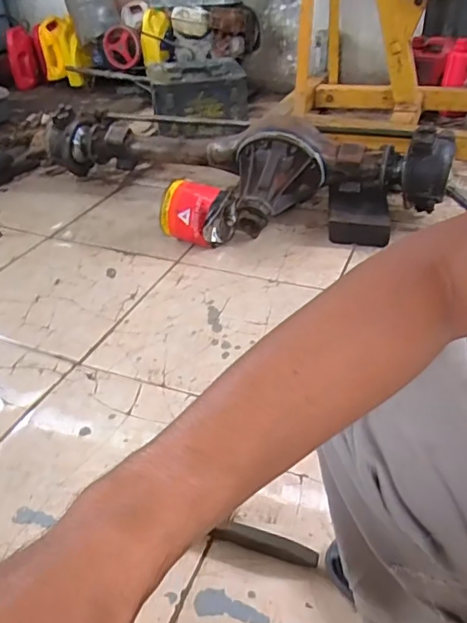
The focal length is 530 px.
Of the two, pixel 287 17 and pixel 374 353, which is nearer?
pixel 374 353

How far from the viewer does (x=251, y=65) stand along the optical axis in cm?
252.3

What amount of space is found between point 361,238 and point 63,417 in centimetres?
85.7

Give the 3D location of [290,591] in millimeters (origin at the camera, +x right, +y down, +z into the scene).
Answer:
(71, 345, 662)

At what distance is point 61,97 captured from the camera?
2499mm

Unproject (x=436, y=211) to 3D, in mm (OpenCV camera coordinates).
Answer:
(575, -282, 1475)

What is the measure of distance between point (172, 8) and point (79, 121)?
1.071 m

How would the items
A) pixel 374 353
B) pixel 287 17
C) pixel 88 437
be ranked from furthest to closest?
pixel 287 17 > pixel 88 437 > pixel 374 353

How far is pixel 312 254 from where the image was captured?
1.360 meters

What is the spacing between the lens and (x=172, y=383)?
3.239 feet

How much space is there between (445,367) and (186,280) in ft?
3.226

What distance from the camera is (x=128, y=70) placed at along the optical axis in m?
2.441

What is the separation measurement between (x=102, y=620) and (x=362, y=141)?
1.590 m

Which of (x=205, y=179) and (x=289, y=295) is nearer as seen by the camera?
(x=289, y=295)

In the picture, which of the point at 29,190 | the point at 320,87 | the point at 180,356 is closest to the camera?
the point at 180,356

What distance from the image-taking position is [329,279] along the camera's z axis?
1259mm

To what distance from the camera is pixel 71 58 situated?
2604 millimetres

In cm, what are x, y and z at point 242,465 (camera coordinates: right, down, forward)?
(0.4, 7.1, 24.7)

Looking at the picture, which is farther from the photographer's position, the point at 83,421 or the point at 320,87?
the point at 320,87

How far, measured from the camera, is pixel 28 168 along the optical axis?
188.9cm

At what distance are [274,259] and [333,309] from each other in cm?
108.1

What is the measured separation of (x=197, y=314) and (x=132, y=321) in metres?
0.142

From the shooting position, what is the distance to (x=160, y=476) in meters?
0.239
